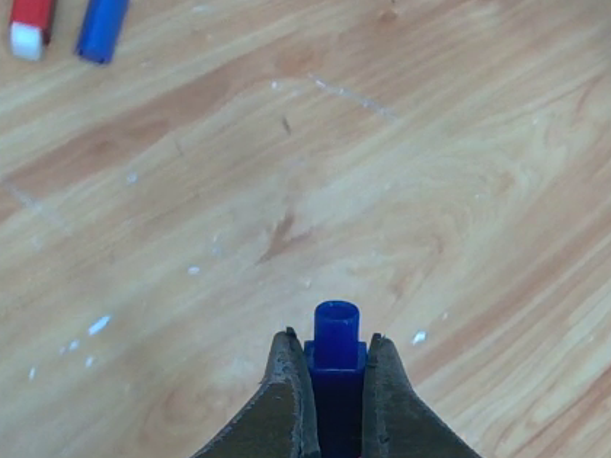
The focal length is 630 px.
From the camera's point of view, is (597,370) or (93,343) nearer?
(93,343)

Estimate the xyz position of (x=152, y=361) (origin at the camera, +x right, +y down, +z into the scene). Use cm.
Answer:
(-5.5, 4.8, 22.8)

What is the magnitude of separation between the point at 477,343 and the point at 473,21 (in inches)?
5.90

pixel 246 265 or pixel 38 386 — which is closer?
pixel 38 386

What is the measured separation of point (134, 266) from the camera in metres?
0.232

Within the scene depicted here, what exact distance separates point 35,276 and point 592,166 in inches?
9.94

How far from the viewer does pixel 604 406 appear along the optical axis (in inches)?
11.07

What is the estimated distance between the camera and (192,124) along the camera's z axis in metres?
0.248

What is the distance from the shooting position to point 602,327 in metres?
0.289

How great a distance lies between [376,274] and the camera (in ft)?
0.850

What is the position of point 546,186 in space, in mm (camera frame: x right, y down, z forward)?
(114, -20, 293)

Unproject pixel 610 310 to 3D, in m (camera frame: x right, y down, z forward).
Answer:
(0.147, 0.039, 0.291)

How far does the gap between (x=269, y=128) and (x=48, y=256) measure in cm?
9.6

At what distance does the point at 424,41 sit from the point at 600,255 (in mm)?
132

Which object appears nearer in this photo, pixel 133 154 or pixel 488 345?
pixel 133 154

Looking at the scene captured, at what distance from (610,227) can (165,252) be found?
211 millimetres

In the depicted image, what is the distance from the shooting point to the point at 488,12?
30.0cm

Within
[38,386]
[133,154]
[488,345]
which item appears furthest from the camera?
[488,345]

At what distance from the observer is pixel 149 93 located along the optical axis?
0.245 metres

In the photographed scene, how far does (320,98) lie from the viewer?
10.47 inches

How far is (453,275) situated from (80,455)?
0.162 metres

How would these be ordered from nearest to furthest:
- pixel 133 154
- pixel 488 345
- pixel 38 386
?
pixel 38 386, pixel 133 154, pixel 488 345

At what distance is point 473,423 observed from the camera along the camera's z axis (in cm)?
26.0
